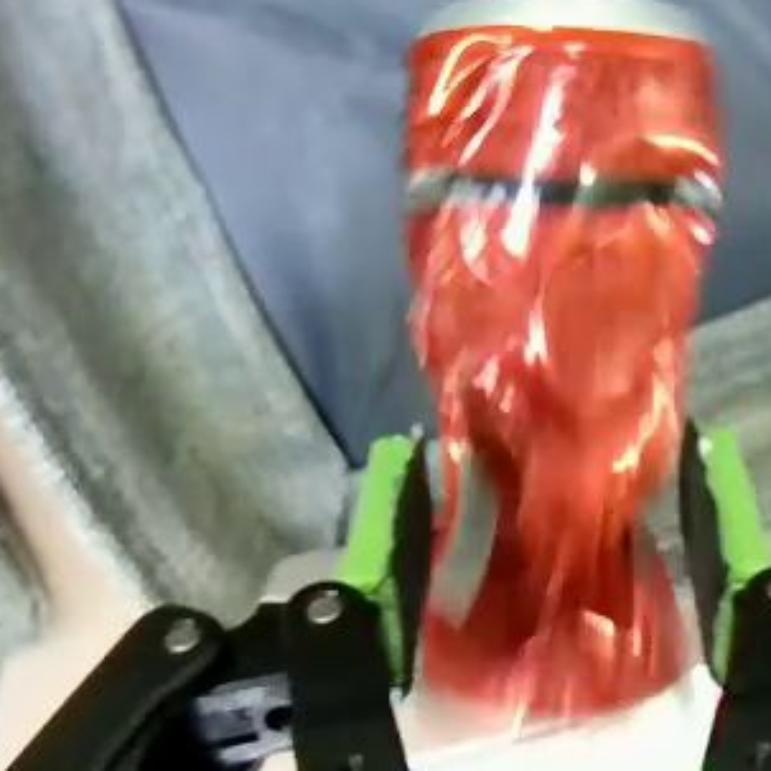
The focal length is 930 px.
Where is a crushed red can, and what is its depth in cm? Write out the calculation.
Pixel: (566, 113)
Opposite edges: (421, 354), (685, 354)
Size in the image = 685 - 421 = 264 px
True size: about 4.0 cm
Depth = focal length * true size / size in the image = 930 * 4.0 / 264 = 14.1 cm
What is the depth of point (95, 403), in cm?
20.9
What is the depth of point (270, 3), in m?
0.236
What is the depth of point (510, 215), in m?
0.141
